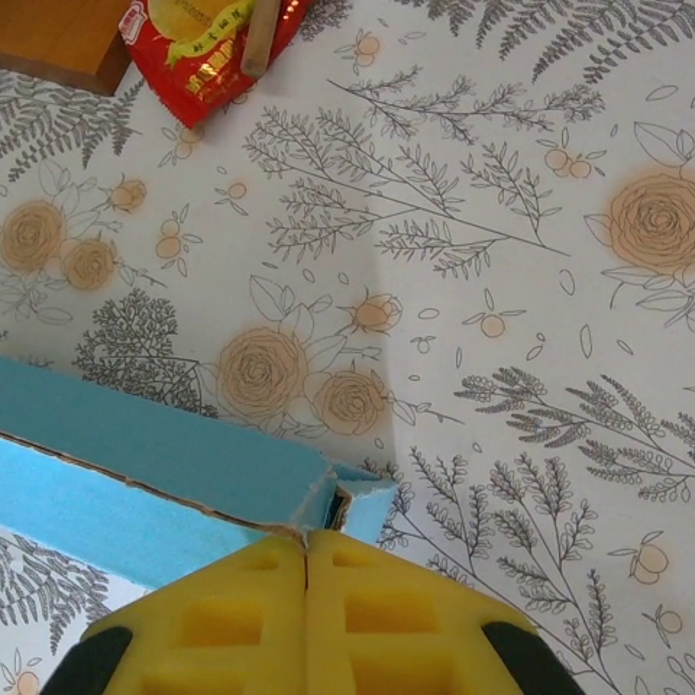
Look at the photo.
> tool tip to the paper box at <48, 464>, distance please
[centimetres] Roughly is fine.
Around 5 cm, I'd say.
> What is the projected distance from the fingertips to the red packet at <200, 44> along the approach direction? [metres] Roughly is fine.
I'd say 0.23 m.
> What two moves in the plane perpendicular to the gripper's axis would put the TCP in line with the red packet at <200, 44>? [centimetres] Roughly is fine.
The gripper should go 5 cm left and 9 cm up.
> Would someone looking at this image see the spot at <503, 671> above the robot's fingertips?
No.
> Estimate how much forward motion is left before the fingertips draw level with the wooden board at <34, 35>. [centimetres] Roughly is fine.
27 cm forward.
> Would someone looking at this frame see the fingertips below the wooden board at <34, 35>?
Yes.
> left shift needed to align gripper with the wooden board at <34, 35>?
Yes
